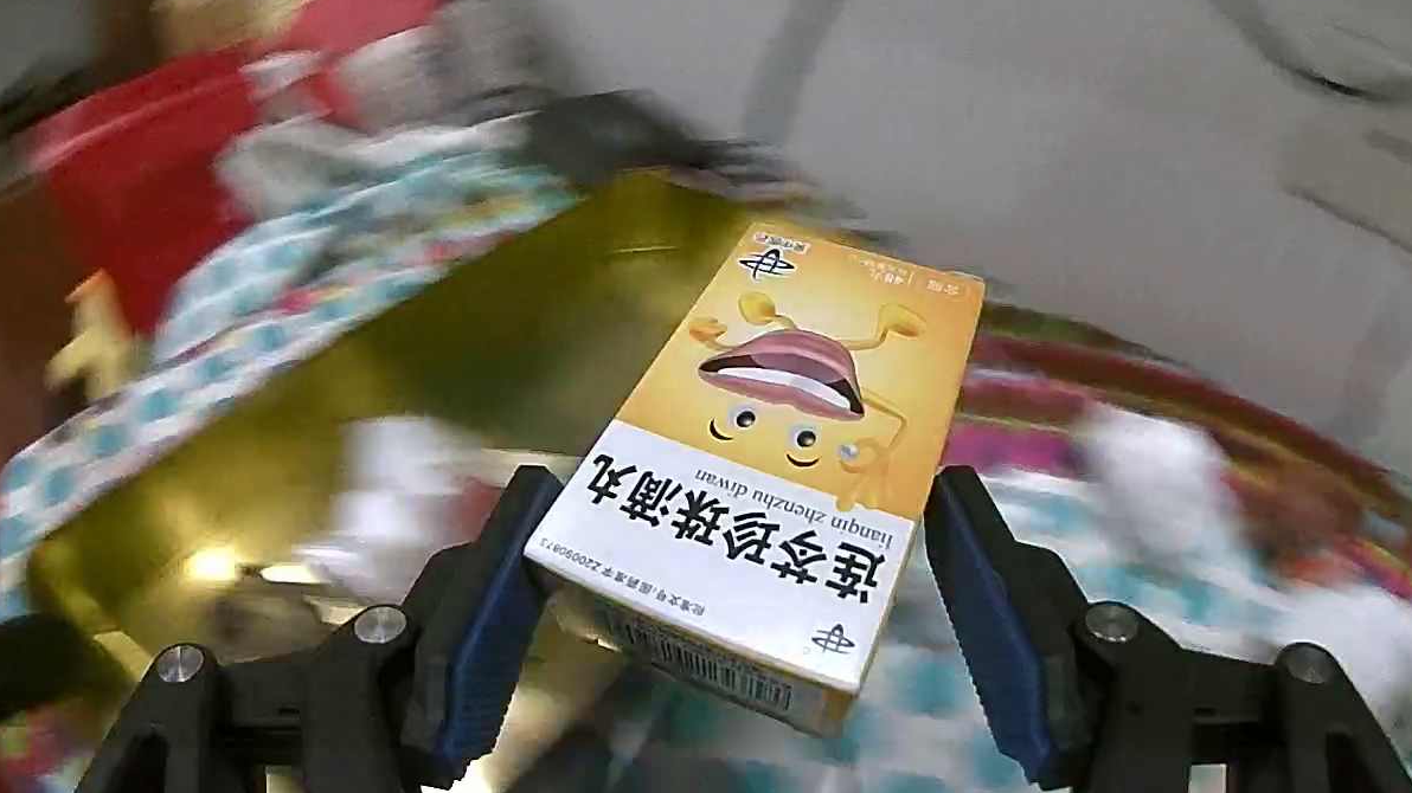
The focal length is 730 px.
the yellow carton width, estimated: 0.05 meters.
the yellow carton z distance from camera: 0.10 meters.
